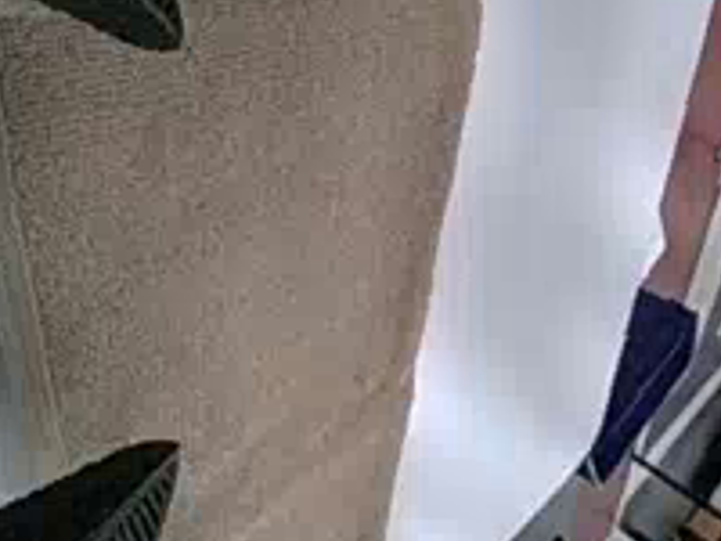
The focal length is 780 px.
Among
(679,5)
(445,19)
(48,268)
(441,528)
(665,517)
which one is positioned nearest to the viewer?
(48,268)

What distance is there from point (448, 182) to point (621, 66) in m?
0.140

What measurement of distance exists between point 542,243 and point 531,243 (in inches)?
0.55

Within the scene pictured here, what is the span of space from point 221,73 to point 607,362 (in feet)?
1.718

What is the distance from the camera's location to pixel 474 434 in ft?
1.839

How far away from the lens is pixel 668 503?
6.865 meters

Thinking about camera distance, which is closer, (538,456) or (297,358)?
(297,358)

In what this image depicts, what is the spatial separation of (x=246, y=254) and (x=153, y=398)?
6.3 cm

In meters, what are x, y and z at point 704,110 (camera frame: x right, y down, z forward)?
(1.407, -0.658, 3.000)

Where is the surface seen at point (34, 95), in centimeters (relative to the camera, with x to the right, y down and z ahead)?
(-8.3, -4.6, 21.7)

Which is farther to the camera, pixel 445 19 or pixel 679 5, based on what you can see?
pixel 679 5

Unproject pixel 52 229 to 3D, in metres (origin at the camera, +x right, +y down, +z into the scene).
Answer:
(-0.087, -0.012, 0.241)

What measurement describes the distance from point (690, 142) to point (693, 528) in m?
5.089

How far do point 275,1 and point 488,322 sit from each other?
11.15 inches

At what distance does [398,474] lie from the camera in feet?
1.674

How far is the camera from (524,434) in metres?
0.635

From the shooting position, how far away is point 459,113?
343 mm

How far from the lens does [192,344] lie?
1.008 feet

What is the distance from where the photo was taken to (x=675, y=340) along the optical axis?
7.174 feet

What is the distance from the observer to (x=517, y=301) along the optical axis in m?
0.497

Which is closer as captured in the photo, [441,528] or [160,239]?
[160,239]

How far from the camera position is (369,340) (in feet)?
1.261

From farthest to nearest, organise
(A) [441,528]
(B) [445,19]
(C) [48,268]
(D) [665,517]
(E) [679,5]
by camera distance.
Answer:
(D) [665,517], (A) [441,528], (E) [679,5], (B) [445,19], (C) [48,268]
